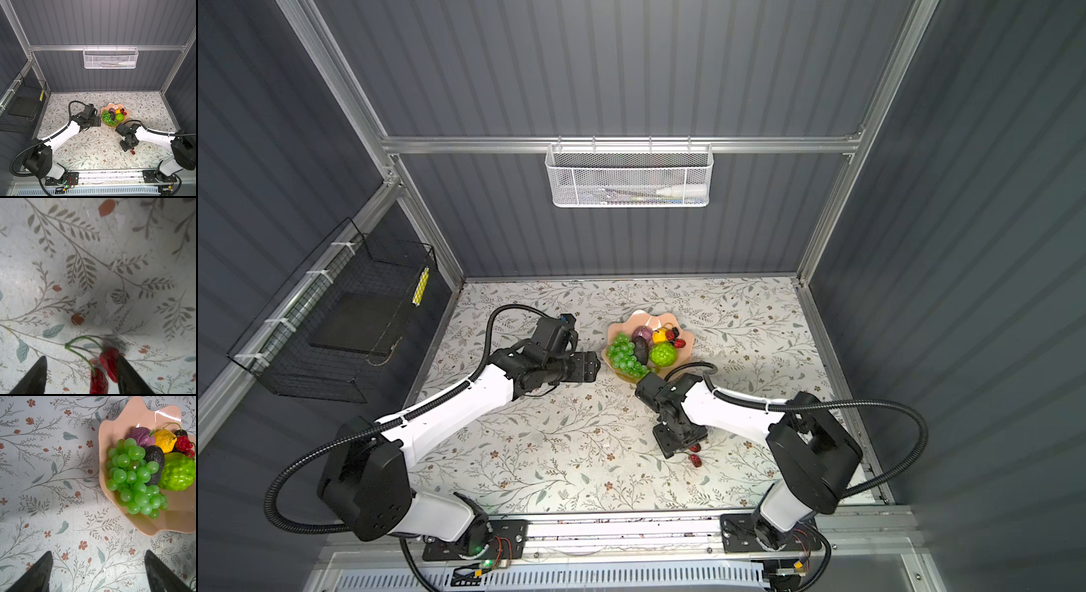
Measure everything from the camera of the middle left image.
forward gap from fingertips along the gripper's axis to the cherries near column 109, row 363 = 0.7 centimeters
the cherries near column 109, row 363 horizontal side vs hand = right
